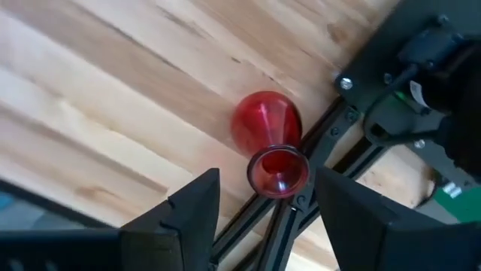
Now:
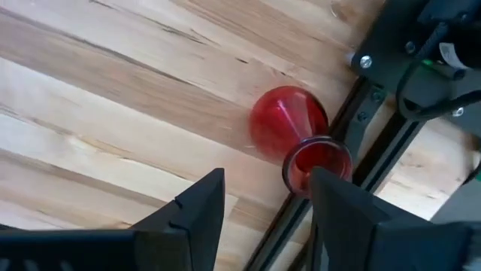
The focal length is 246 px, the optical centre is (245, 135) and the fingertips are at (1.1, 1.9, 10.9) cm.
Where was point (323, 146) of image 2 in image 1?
[287, 154]
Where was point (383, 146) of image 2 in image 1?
[350, 161]
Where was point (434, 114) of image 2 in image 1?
[399, 142]
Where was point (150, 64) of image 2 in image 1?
[150, 46]
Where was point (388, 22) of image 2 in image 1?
[372, 51]
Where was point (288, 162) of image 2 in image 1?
[253, 163]
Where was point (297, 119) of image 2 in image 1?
[274, 124]
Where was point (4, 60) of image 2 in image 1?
[9, 18]
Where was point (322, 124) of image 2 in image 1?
[295, 133]
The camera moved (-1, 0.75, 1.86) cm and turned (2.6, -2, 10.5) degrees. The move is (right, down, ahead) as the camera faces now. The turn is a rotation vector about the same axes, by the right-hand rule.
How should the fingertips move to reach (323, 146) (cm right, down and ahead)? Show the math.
Match in image 1: (287, 154)
Lens distortion: small
Corrected for the turn = (287, 154) rotated by (-2.6, 2, -10.5) degrees = (300, 157)
Shift in x = 300 - 323 = -23 px
Pixels from centre = 300 - 245 = 55 px
Depth = (focal length × move right - pixels from centre × move ahead) / shift = (246 × (-1) - 55 × 1.86) / (-23) = (-246 - 102.3) / (-23) = -348.3 / (-23) = 15.1 cm
Right of the camera = (x - centre x) × depth / focal length = (323 - 245) × 15.1 / 246 = 4.8 cm
Down from the camera = (y - centre y) × depth / focal length = (146 - 135) × 15.1 / 246 = 0.7 cm
From the fingertips = (right, down, depth) - fingertips = (4.8, 0.7, 15.1) - (1.1, 1.9, 10.9) = (3.7, -1.2, 4.2) cm
Between the fingers? no
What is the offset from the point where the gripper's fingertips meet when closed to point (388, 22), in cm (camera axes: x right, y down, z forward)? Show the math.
Match in image 1: (372, 51)
Lens distortion: small
Corrected for the turn = (372, 51) rotated by (-2.6, 2, -10.5) degrees = (364, 39)
Shift in x = 364 - 388 = -24 px
Pixels from centre = 364 - 245 = 119 px
Depth = (focal length × move right - pixels from centre × move ahead) / shift = (246 × (-1) - 119 × 1.86) / (-24) = (-246 - 221.34) / (-24) = -467.34 / (-24) = 19.5 cm
Right of the camera ≈ 11.5 cm
Down from the camera ≈ -9.1 cm
From the fingertips = (right, down, depth) - fingertips = (11.5, -9.1, 19.5) - (1.1, 1.9, 10.9) = (10.4, -11.0, 8.6) cm
Between the fingers? no
